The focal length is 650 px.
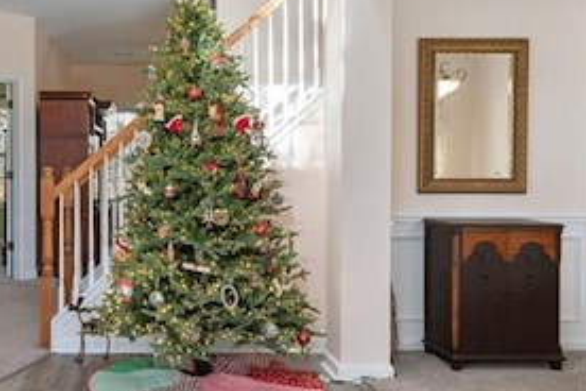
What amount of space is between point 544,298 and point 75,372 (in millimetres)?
2815

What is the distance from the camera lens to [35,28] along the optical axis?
635cm

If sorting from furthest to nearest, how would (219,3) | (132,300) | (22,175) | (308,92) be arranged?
(22,175)
(219,3)
(308,92)
(132,300)

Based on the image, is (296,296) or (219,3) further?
(219,3)

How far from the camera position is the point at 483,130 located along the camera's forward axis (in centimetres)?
475

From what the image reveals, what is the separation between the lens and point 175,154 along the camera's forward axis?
354 centimetres

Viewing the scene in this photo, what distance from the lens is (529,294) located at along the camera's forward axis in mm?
4303

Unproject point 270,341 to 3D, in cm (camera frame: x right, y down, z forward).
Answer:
(-15, 78, 361)

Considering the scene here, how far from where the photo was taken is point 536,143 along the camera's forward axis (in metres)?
4.83

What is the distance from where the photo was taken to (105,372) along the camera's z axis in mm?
3678

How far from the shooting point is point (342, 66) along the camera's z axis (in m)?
3.83

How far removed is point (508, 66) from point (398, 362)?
2092 mm

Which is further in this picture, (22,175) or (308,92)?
(22,175)

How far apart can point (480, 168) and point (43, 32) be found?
15.3 feet

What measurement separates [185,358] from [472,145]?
2.40m

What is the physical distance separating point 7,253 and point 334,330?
13.9ft

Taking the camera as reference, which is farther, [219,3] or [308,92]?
[219,3]

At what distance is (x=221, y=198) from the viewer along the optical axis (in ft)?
11.7

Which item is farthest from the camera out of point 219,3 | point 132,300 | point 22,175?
point 22,175

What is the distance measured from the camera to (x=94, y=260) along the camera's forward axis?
4.66m

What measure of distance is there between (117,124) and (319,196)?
4005 millimetres

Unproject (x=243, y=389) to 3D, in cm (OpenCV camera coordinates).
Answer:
(-29, 104, 357)

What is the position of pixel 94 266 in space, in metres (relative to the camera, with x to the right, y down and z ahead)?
(-1.40, 0.50, 4.44)
